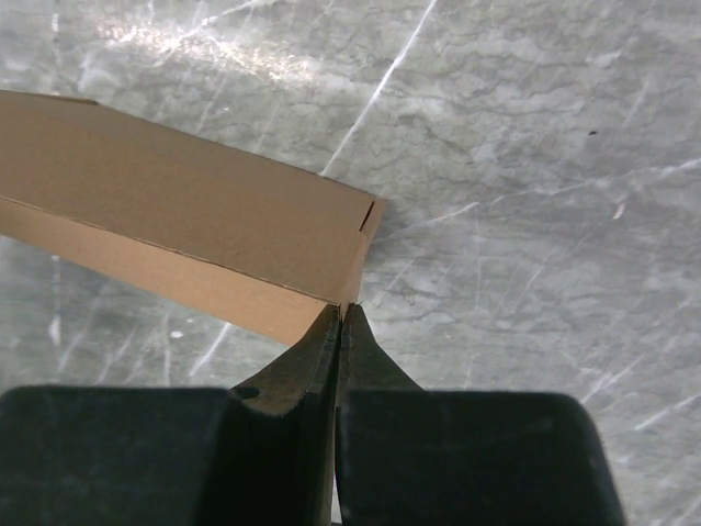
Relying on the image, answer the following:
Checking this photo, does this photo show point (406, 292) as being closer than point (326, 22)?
No

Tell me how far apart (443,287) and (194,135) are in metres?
0.18

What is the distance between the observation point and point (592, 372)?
0.28 m

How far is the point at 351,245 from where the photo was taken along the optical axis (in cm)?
17.0

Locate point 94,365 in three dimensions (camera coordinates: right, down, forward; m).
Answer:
(-0.182, 0.073, 0.309)

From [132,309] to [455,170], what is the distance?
0.23 metres

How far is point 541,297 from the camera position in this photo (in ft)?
0.88

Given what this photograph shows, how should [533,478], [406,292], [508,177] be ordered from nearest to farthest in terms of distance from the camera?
[533,478] < [508,177] < [406,292]

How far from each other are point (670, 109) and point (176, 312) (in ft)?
1.05

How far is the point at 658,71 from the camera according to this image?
22.5 centimetres

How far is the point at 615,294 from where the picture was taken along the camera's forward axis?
0.865ft

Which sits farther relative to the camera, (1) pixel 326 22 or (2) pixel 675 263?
(2) pixel 675 263

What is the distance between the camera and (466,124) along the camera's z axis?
0.24m

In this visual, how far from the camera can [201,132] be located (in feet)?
0.83

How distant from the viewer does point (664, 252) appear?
253mm

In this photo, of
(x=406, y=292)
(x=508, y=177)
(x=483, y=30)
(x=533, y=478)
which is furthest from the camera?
(x=406, y=292)

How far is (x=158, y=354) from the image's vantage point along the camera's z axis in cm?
30.2

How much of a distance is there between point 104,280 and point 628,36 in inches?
13.49

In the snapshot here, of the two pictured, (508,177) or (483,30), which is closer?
(483,30)

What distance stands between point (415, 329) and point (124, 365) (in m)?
0.21

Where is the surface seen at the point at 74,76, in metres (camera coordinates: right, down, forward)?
(-0.159, -0.108, 0.249)

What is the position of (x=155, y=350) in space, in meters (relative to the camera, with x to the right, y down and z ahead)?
(-0.136, 0.061, 0.301)

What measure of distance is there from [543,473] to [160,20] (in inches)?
11.02
